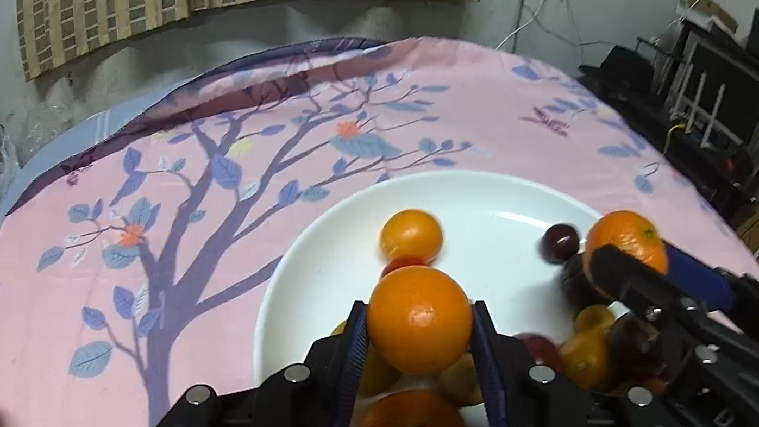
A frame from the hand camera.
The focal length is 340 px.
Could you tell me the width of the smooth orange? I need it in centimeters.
It's about 3.4 cm across.
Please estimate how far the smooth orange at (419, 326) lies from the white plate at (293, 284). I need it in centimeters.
About 9.4 cm apart.
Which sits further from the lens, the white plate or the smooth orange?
The white plate, it's more distant.
